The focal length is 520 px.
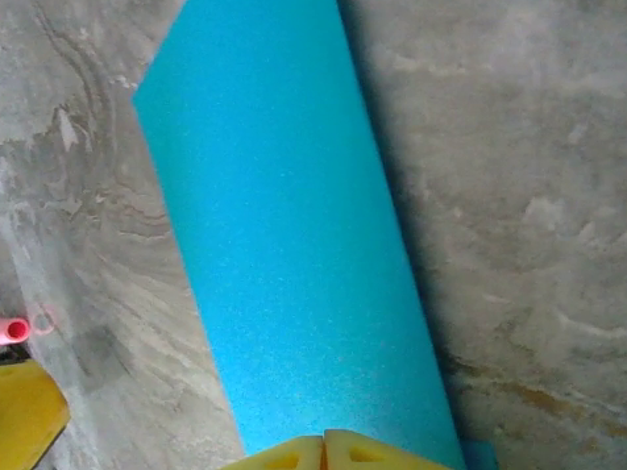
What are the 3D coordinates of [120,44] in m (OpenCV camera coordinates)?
(-0.059, -0.058, 0.160)

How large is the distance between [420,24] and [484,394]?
0.06 meters

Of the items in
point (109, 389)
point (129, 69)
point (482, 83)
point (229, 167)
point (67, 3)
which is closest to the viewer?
point (482, 83)

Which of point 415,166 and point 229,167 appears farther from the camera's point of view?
point 229,167

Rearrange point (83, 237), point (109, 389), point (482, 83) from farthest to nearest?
point (109, 389)
point (83, 237)
point (482, 83)

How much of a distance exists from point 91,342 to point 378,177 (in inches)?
10.13

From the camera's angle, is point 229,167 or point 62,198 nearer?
point 229,167

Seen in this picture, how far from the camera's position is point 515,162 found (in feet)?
0.23

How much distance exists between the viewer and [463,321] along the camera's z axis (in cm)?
8.2

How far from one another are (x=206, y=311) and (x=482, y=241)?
0.10 metres

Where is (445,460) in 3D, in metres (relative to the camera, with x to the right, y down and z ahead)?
(0.023, 0.040, 0.088)

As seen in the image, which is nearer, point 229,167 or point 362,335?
point 362,335

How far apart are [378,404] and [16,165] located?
32.1cm

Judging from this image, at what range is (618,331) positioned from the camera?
63 mm

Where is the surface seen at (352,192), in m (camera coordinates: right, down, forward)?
(0.007, -0.007, 0.093)

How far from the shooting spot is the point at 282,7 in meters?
0.10

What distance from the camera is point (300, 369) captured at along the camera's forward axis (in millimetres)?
120

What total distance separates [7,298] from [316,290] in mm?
573

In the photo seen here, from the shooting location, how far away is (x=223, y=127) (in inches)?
4.78

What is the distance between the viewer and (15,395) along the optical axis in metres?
0.20

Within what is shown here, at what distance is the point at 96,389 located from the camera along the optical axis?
0.32 metres

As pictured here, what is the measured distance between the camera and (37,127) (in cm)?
26.6

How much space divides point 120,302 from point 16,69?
0.14 metres
